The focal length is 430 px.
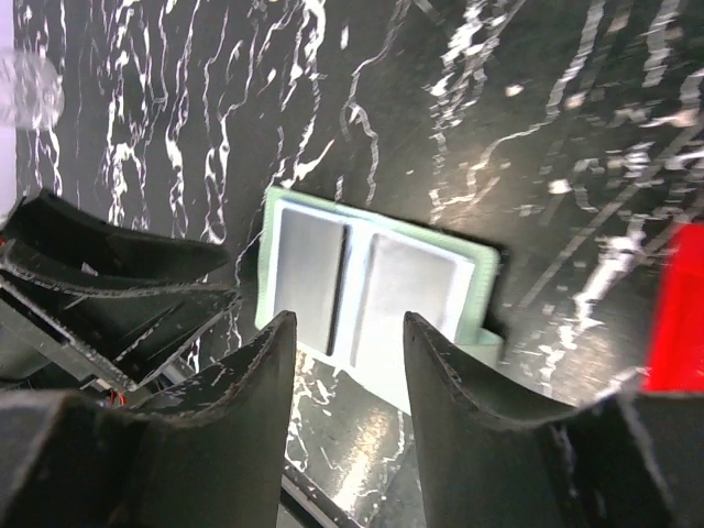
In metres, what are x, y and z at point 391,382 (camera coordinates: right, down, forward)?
(0.020, 0.065, 0.245)

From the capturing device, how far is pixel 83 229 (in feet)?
0.871

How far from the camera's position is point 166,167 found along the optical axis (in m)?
0.356

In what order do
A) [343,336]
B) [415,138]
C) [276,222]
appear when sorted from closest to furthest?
[415,138]
[343,336]
[276,222]

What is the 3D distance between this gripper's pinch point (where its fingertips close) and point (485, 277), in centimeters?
8.6

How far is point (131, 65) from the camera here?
0.361 metres

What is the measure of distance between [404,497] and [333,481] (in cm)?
5.8

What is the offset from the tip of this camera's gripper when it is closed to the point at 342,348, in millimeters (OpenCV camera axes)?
(-7, 29, 115)

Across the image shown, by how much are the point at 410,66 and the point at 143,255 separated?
20.6cm

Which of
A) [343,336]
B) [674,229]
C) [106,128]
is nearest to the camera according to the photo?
[674,229]

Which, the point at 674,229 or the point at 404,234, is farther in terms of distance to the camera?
the point at 404,234

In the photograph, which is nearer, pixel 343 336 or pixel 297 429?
pixel 343 336

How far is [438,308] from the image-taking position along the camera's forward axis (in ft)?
0.721

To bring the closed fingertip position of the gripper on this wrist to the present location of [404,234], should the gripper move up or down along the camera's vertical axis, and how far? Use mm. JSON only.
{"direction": "up", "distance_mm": 37}

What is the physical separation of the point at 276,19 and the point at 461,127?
0.143 meters

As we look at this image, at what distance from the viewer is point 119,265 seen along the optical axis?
28.3 centimetres

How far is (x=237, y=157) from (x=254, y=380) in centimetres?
24.7

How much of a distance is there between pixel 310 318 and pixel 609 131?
7.48 inches

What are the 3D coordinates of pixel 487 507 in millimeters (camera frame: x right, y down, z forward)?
(20, 37, 65)

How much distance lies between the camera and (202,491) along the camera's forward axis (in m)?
0.061

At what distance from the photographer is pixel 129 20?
352mm

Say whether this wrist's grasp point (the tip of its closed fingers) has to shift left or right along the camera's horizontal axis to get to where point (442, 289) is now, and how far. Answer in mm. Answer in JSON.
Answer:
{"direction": "right", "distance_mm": 45}

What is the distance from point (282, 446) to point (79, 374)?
6.64 inches

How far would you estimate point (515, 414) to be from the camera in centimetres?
6.6

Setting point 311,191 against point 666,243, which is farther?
point 311,191

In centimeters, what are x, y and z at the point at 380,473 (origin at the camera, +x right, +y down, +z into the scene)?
(1.5, 13.4, 28.0)

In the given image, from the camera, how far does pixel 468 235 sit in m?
0.219
